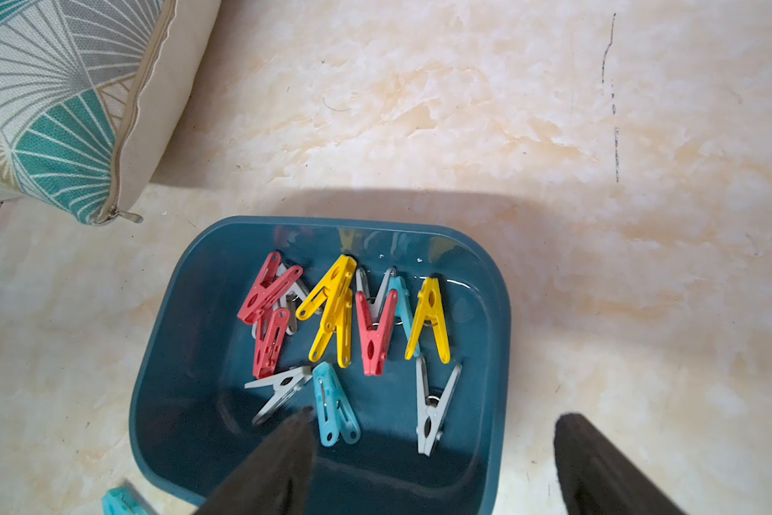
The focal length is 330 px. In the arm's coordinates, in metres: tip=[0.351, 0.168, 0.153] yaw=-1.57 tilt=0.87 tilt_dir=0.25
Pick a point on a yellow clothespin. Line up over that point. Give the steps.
Yellow clothespin: at (431, 300)
Where the gripper would land: (485, 416)
Gap right in the picture ~ -0.034 m
Gap up in the picture ~ 0.071 m
Picture right, in the arm's axes = (cos(yaw), sin(yaw)) = (cos(-1.57), sin(-1.57)) = (0.001, -1.000)
Picture up, in the arm's axes = (-sin(yaw), cos(yaw)) = (1.000, 0.001)
Move = gap right * picture right + gap up * picture up = -0.034 * (0.001, -1.000) + 0.071 * (1.000, 0.001) = (0.071, 0.034) m
New position = tip + move = (0.351, 0.168) + (0.071, 0.034) = (0.422, 0.202) m
Distance to move = sqrt(0.071**2 + 0.034**2) = 0.079 m
Lined up before the move (within 0.02 m)? 0.079 >= 0.02, so no
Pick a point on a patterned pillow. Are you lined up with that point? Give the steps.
Patterned pillow: at (54, 26)
Where the gripper would land: (485, 416)
Gap right in the picture ~ -0.297 m
Gap up in the picture ~ 0.254 m
Picture right, in the arm's axes = (cos(yaw), sin(yaw)) = (cos(-1.57), sin(-1.57)) = (0.001, -1.000)
Picture up, in the arm's axes = (-sin(yaw), cos(yaw)) = (1.000, 0.001)
Move = gap right * picture right + gap up * picture up = -0.297 * (0.001, -1.000) + 0.254 * (1.000, 0.001) = (0.254, 0.297) m
New position = tip + move = (0.351, 0.168) + (0.254, 0.297) = (0.605, 0.465) m
Distance to move = sqrt(0.254**2 + 0.297**2) = 0.391 m
Lined up (within 0.02 m)? 0.391 >= 0.02, so no
